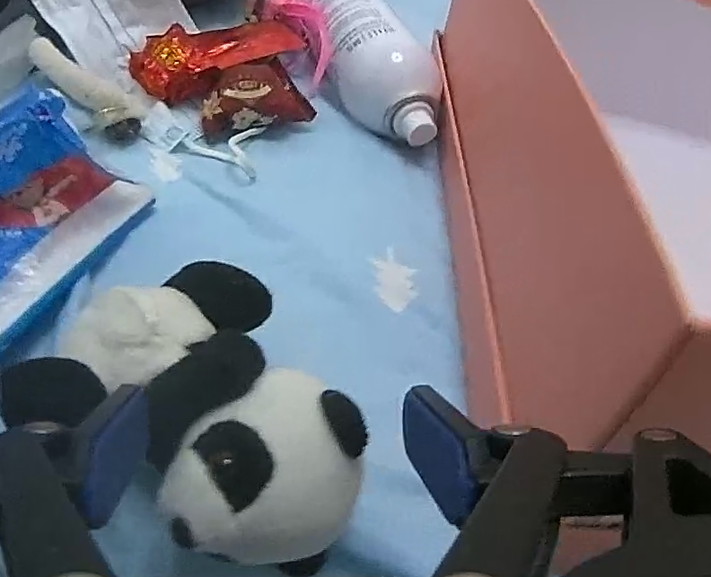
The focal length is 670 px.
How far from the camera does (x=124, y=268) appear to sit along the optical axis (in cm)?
26.6

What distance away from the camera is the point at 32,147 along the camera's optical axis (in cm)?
22.8

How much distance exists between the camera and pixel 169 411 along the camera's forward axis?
0.143 m

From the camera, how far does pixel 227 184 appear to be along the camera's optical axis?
319mm

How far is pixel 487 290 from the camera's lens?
258 mm

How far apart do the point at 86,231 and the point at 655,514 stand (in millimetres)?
241

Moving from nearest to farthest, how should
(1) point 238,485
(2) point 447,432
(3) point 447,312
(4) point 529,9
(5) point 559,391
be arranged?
(2) point 447,432 < (1) point 238,485 < (5) point 559,391 < (4) point 529,9 < (3) point 447,312

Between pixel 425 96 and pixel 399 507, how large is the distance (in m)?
0.225

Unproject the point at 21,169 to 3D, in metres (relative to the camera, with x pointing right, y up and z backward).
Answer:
(-0.126, 0.044, -0.228)

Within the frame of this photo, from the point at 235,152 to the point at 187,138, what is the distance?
1.17 inches

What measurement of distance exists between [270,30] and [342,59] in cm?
5.9

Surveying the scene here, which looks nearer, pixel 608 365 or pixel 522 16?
pixel 608 365

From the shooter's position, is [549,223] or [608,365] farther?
[549,223]

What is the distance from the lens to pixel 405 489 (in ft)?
0.729

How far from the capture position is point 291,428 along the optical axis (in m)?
0.144

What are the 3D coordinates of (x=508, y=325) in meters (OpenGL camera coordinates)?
(0.054, -0.013, -0.233)

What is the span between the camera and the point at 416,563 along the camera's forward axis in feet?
0.665

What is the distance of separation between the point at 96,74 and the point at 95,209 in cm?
13.0

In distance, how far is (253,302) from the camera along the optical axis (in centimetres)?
20.2

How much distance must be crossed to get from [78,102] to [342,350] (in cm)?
21.0

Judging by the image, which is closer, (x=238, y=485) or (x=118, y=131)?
(x=238, y=485)

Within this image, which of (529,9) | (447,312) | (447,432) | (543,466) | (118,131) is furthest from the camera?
(118,131)

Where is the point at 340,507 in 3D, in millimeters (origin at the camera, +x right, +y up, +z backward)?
(-3, -50, -146)
